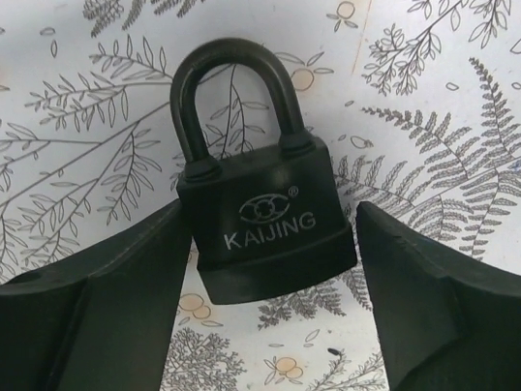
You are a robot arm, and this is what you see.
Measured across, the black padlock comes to 51 millimeters.
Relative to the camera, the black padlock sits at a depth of 127 millimeters.
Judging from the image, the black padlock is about 89 millimeters long.
